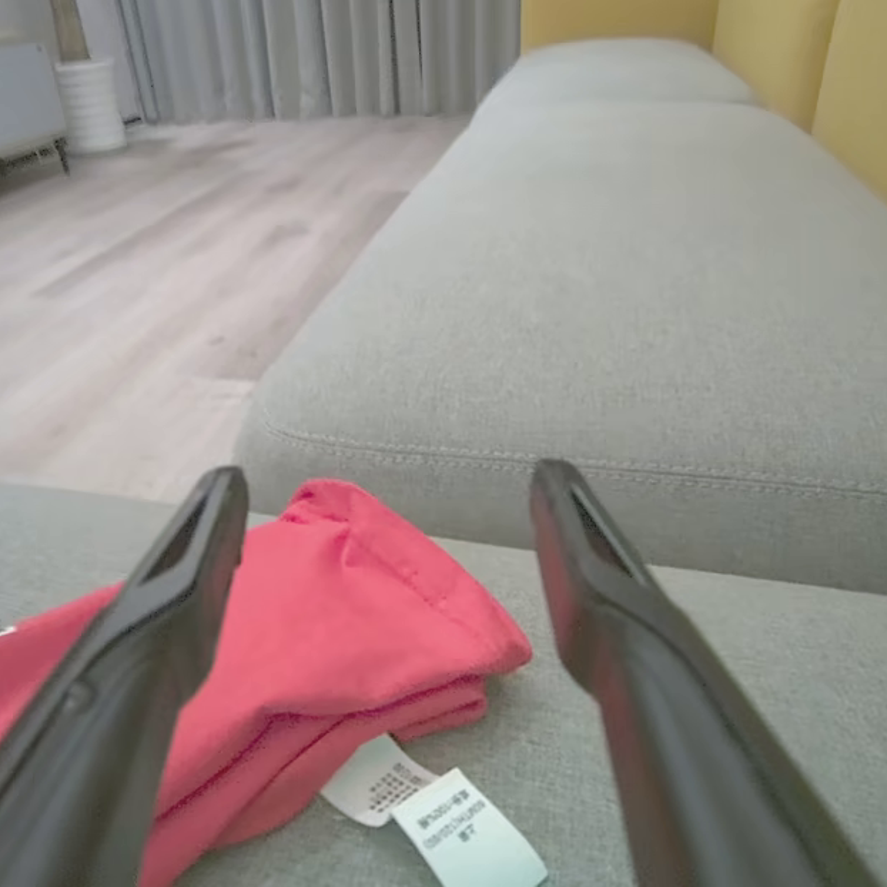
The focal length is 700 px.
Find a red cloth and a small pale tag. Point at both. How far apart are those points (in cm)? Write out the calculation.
Red cloth: pixel (368, 635), depth ≈ 21.4 cm
Small pale tag: pixel (381, 775), depth ≈ 20.1 cm
Offset in the image plane ≈ 3.7 cm
Depth offset = 21.4 − 20.1 = 1.3 cm
Straight-line distance = √(offset in the image plane² + depth offset²) = √(3.7² + 1.3²) = 3.9 cm
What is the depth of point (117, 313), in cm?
152.1
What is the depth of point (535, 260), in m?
0.57
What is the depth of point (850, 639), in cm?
23.6
